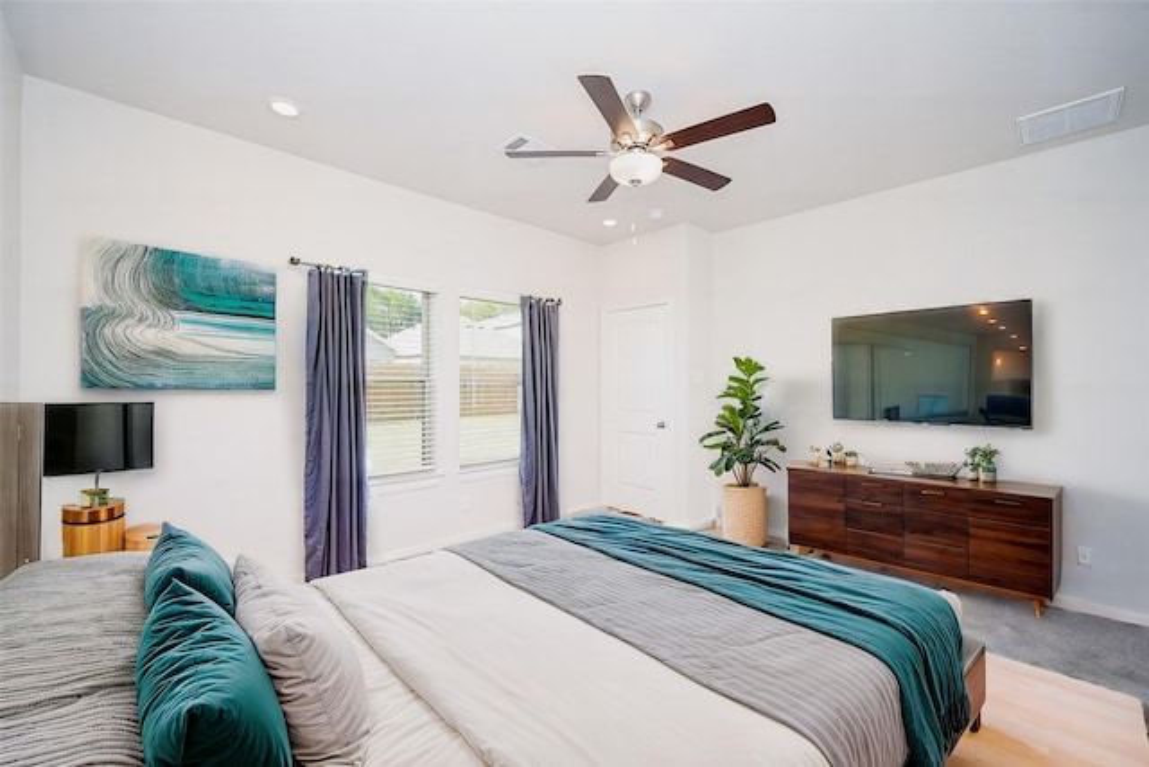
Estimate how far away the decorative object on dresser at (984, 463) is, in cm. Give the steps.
Edge pixels: (984, 444), (984, 482)
True size ~ 25.1 cm
Size in the image = 482 - 444 = 38 px
Focal length ~ 520 px
Distance from the camera = focal length * true size / size in the image = 520 * 25.1 / 38 = 343.5 cm
